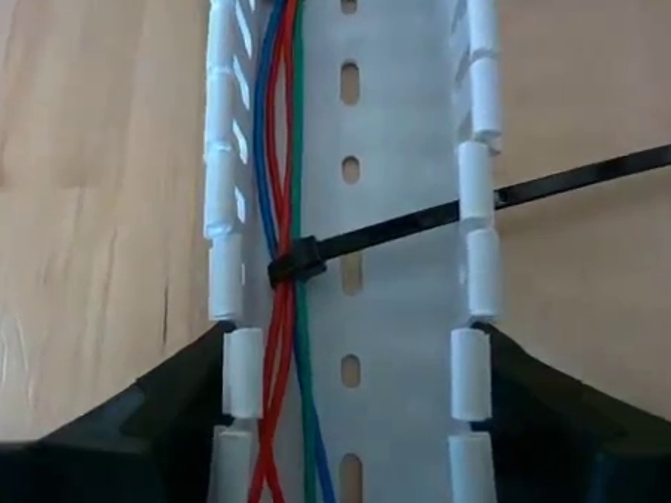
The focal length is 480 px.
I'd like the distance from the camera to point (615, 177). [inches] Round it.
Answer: 4in
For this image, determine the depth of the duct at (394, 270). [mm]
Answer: 116mm
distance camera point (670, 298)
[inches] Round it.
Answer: 4in
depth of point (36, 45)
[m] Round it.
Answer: 0.13m
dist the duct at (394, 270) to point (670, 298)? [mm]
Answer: 59mm
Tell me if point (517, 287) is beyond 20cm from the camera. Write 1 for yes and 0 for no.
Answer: 0
